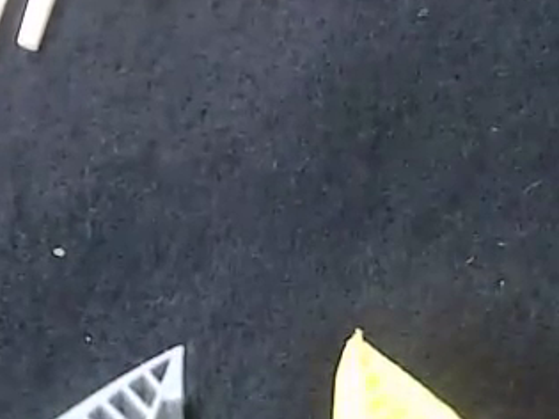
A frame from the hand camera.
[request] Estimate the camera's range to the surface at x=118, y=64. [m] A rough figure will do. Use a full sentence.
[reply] The surface at x=118, y=64 is at a depth of 0.17 m.
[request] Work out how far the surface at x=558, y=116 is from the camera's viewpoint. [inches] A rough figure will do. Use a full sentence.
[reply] The distance between the lens and the surface at x=558, y=116 is 7 in.
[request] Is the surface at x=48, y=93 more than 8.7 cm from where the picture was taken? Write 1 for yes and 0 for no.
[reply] 1
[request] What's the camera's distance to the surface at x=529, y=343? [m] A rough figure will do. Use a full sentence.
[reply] The distance from the camera to the surface at x=529, y=343 is 0.16 m.
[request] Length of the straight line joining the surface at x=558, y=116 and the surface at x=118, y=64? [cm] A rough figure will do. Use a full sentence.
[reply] The 3D distance between the surface at x=558, y=116 and the surface at x=118, y=64 comes to 9 cm.
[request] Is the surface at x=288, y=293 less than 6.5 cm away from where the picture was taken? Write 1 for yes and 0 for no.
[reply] 0
